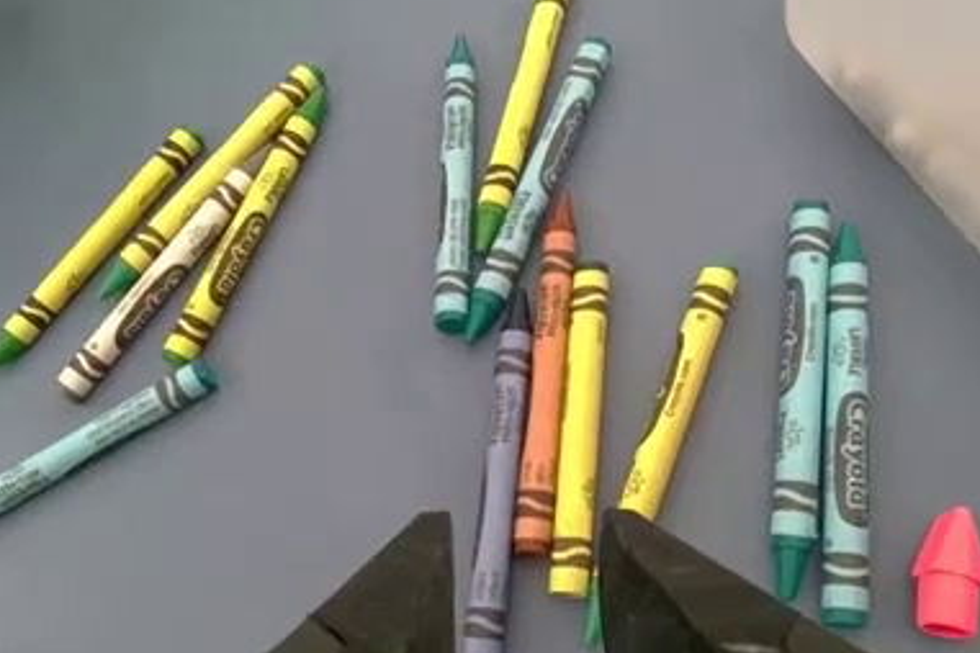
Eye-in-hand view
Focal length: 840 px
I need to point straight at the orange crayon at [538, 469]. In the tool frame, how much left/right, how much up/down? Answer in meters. right: 0.009 meters, then down: 0.021 meters
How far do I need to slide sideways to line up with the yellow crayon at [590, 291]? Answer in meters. right: 0.023 meters
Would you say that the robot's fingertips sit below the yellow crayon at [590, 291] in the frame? yes
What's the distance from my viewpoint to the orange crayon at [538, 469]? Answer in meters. 0.187 meters
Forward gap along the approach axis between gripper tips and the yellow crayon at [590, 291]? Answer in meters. 0.101 meters
